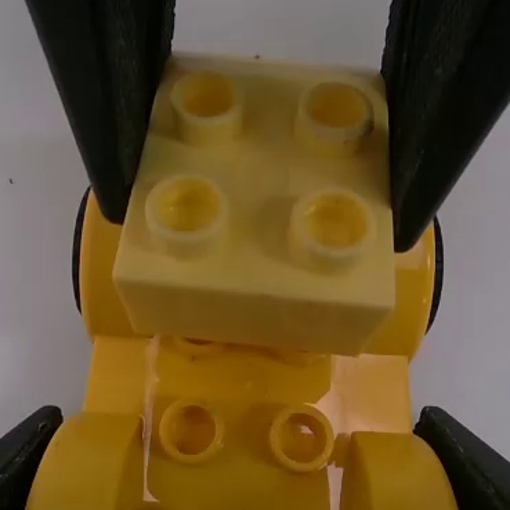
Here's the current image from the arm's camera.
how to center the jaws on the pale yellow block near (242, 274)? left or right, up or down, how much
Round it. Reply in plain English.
0 cm to the right and 4 cm up to line up with the pale yellow block near (242, 274).
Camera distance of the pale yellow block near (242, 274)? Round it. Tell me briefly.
7 cm, roughly.
